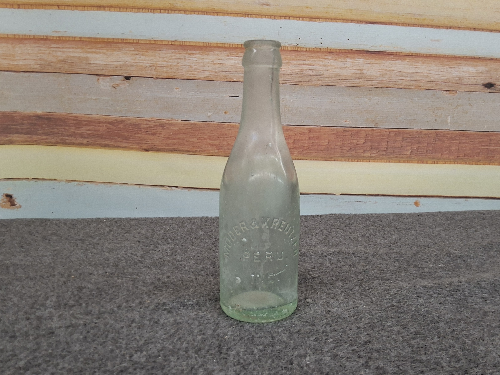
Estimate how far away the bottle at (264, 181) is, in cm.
26.9
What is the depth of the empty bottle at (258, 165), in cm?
26.9
